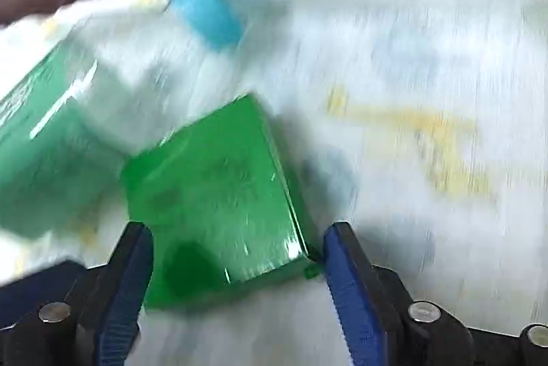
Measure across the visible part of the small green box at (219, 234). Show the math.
Actual size ≈ 5.9 cm
Edges: (188, 126), (238, 297)
Apparent size = √((238 - 188)² + (297 - 126)²) = 178 px
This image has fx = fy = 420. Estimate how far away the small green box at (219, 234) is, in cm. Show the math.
Depth = focal length × actual size / apparent size = 420 × 5.9 / 178 = 13.9 cm
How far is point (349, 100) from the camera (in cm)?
14.5
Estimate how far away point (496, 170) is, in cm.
11.1
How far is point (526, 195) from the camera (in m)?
0.103
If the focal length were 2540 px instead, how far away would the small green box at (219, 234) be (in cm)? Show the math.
Depth = focal length × actual size / apparent size = 2540 × 5.9 / 178 = 84.2 cm
